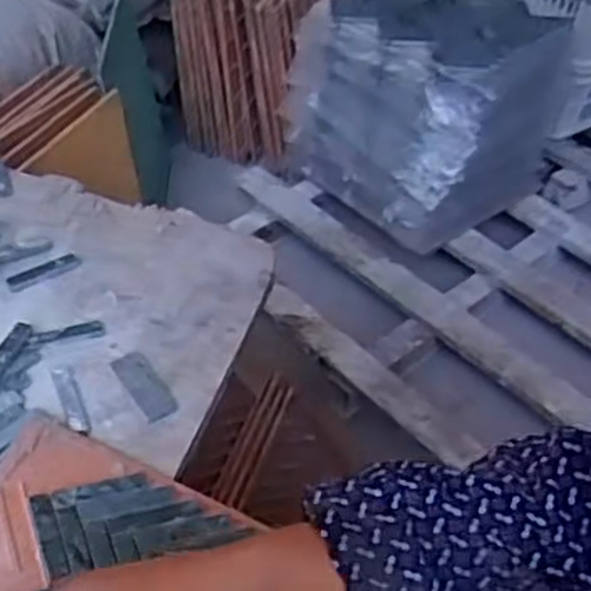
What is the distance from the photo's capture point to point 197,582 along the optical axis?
0.374m

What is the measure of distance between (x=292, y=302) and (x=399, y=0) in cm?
47.7

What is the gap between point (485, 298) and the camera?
4.351 feet

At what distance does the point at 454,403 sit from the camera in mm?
1256

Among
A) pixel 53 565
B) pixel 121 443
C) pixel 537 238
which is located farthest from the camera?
pixel 537 238

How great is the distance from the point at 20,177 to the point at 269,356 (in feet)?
1.597

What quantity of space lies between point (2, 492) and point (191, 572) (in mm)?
195

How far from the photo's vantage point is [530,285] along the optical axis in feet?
4.454

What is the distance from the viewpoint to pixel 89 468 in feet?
1.785

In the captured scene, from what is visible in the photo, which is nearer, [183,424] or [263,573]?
[263,573]

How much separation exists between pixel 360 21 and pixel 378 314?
1.390 feet

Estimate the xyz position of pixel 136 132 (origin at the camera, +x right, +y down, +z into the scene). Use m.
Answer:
(-0.278, -0.281, 1.488)

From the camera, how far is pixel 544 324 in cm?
129.6

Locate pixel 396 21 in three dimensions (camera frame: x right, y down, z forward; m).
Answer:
(0.140, -0.389, 1.284)

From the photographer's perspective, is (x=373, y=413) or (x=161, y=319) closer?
(x=161, y=319)

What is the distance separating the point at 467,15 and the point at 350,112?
0.702ft

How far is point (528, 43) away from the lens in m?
1.263

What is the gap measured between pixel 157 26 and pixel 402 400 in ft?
2.694

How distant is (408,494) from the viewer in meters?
0.403

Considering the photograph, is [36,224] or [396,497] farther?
[36,224]

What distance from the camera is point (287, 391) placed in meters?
0.903

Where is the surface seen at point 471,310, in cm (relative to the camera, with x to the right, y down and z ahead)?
(25.7, 2.6, 129.9)

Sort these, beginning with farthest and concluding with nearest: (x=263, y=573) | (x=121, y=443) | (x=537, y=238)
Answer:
(x=537, y=238)
(x=121, y=443)
(x=263, y=573)
